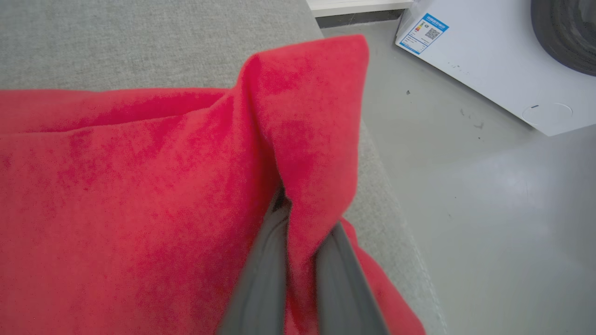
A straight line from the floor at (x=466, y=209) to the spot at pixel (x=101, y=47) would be 721 mm long.
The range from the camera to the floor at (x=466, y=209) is 564 mm.
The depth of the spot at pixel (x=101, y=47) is 124 mm.
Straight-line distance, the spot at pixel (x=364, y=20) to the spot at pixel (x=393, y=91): 249 mm.
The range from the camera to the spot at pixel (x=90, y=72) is 118 mm.
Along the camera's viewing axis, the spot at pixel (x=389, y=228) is 142 mm out.
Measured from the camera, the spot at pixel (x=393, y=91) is 619 mm away.
